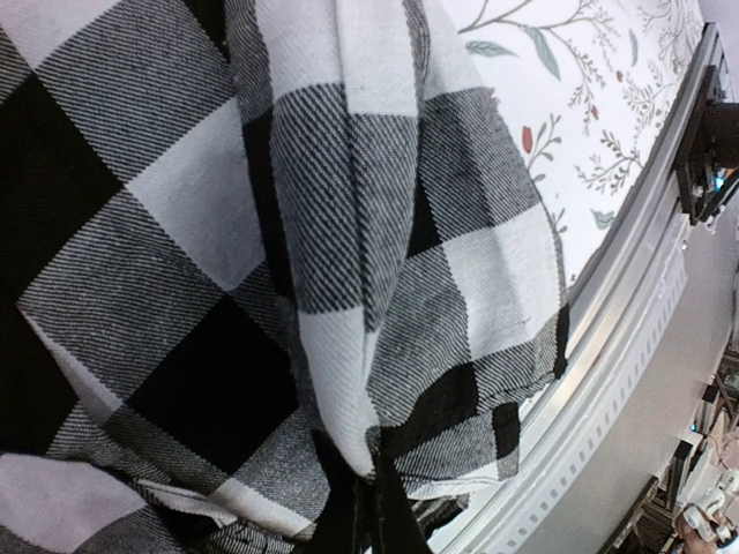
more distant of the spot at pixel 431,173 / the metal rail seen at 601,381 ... metal rail seen at 601,381
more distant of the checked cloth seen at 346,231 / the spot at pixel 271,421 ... spot at pixel 271,421
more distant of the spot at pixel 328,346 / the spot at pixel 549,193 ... spot at pixel 549,193
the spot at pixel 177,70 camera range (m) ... 0.079
